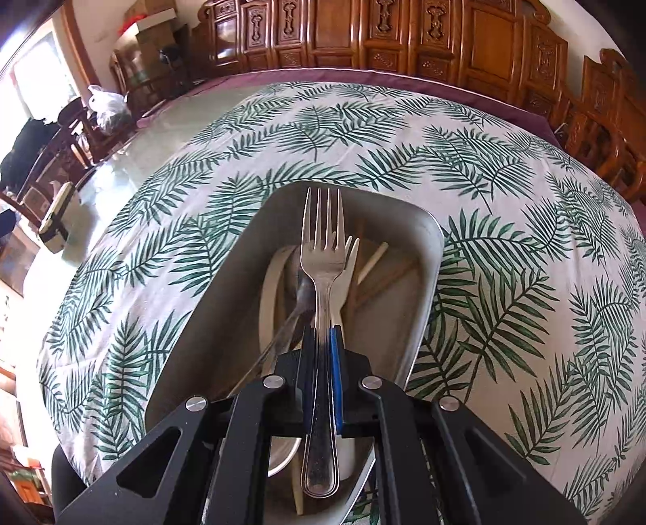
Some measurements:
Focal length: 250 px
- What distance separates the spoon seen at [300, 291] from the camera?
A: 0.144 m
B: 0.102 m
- A
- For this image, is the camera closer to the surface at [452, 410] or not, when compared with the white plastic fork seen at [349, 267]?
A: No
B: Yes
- B
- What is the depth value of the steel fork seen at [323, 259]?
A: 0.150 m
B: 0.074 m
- A
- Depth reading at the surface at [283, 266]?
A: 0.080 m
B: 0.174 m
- B
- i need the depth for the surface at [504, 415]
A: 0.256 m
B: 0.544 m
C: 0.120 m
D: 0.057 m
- C
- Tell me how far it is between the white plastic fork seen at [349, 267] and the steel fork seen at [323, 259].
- 0.017 m
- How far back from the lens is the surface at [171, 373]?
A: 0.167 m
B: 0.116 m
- B
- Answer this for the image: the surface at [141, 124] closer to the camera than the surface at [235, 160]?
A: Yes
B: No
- B
